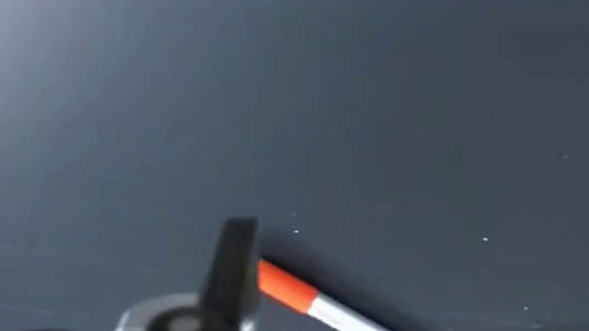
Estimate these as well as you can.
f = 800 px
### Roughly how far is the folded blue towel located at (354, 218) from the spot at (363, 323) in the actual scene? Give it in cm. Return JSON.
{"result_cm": null}

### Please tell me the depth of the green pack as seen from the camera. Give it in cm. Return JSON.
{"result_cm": null}

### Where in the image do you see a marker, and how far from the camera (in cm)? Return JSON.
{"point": [348, 319], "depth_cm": 53.7}

